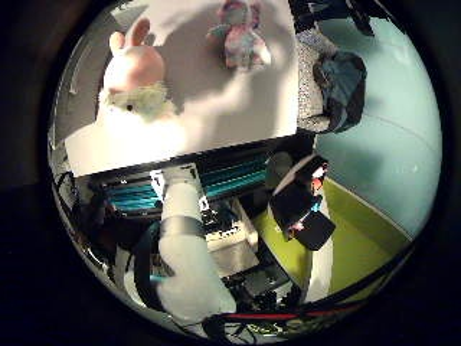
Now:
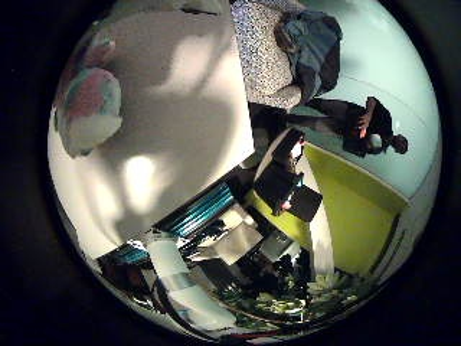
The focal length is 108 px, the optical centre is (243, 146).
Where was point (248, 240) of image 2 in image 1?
[243, 261]
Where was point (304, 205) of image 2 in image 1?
[316, 230]
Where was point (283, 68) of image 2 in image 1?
[316, 99]
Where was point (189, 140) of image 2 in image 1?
[270, 99]
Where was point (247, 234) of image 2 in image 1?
[244, 255]
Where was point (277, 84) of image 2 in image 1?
[310, 111]
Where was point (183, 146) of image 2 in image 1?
[266, 100]
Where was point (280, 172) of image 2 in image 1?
[300, 191]
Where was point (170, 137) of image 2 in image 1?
[263, 92]
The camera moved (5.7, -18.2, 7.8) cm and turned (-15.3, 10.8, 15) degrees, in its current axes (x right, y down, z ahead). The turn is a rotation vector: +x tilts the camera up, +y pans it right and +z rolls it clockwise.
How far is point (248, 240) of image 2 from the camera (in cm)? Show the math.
Same point in image 1: (243, 261)
Lens distortion: too large to triangulate
Depth ≈ 113.5 cm
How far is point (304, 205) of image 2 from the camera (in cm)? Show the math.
Same point in image 1: (316, 230)
Lens distortion: too large to triangulate
Depth ≈ 77.8 cm
